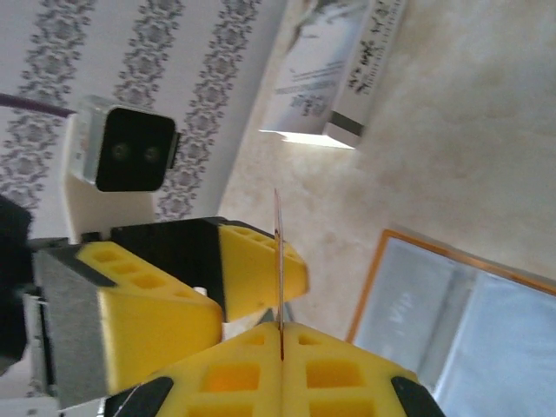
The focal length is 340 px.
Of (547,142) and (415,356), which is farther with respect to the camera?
(415,356)

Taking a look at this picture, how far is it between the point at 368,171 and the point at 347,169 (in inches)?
1.34

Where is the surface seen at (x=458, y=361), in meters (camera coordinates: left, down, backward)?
(-0.106, 0.088, -0.200)

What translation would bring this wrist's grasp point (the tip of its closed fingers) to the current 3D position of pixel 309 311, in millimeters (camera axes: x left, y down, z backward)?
(-32, 66, -256)

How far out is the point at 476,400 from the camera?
0.186 metres

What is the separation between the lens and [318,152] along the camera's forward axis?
1.348ft

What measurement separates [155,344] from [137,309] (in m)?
0.013

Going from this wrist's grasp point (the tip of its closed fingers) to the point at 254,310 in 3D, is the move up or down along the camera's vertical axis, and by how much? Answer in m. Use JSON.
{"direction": "down", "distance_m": 0.019}

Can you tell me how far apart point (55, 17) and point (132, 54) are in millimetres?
122

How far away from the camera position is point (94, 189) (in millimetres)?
173

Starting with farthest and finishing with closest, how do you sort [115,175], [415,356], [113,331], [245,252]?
1. [415,356]
2. [245,252]
3. [115,175]
4. [113,331]

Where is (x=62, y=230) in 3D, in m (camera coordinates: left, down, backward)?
(0.393, 0.034, -0.619)

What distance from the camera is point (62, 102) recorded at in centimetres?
58.4

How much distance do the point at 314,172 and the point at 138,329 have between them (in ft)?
1.065

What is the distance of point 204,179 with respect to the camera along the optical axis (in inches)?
28.25

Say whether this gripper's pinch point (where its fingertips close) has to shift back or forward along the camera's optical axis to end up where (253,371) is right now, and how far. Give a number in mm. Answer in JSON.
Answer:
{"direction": "back", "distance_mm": 24}

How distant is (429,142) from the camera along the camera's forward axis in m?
0.271

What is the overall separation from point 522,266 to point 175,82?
636mm

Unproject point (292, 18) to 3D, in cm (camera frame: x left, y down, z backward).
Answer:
(-2.5, -34.2, -60.0)

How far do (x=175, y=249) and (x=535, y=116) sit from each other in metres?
0.231

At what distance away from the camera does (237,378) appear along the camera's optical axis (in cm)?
7.1

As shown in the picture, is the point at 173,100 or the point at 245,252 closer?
the point at 245,252

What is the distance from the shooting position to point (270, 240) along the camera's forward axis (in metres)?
0.198

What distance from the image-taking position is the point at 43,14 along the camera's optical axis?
1.795 feet

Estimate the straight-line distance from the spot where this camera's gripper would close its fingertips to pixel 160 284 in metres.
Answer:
0.051

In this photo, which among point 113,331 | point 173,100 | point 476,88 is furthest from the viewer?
point 173,100

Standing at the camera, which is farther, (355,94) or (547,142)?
(355,94)
